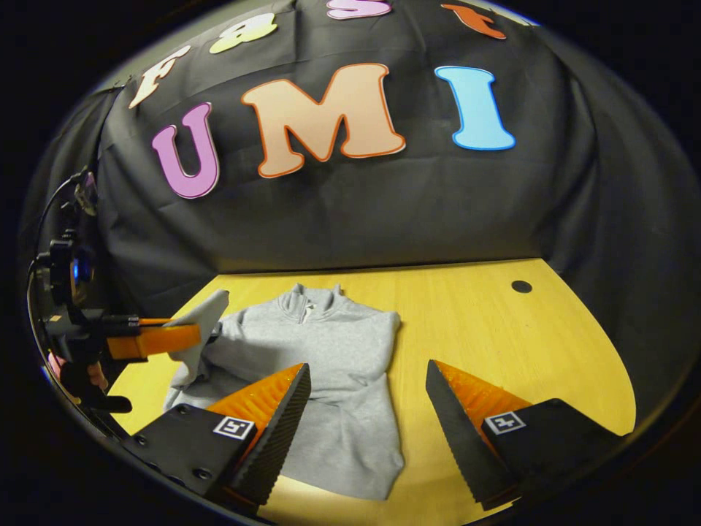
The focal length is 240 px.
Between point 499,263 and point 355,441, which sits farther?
point 499,263

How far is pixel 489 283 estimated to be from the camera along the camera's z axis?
486mm

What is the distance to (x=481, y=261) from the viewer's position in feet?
1.900

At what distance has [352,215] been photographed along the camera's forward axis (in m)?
0.568

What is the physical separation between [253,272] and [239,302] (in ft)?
0.552

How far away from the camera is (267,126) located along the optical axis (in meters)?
0.461

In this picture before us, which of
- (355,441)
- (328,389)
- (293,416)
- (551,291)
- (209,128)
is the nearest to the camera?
(293,416)

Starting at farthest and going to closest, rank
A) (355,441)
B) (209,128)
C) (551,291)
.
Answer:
1. (209,128)
2. (551,291)
3. (355,441)

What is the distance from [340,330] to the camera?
0.429 m

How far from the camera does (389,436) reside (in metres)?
0.209

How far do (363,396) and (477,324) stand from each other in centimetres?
26.1

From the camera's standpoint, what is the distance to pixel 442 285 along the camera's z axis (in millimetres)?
519

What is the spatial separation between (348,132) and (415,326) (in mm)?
496

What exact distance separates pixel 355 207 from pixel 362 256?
151mm

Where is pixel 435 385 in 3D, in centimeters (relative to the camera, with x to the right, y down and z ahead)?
(5.1, 8.5, 11.9)

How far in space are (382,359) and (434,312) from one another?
0.165 metres

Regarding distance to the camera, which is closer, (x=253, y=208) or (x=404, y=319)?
(x=404, y=319)

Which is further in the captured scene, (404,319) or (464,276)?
(464,276)

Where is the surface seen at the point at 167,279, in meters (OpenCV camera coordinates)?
(-0.724, 0.065, 0.717)

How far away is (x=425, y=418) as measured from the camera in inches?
9.28

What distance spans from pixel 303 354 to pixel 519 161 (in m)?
0.696

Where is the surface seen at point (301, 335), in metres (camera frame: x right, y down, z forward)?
(-0.098, 0.162, 0.438)

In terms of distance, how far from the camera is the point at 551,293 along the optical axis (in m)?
0.390
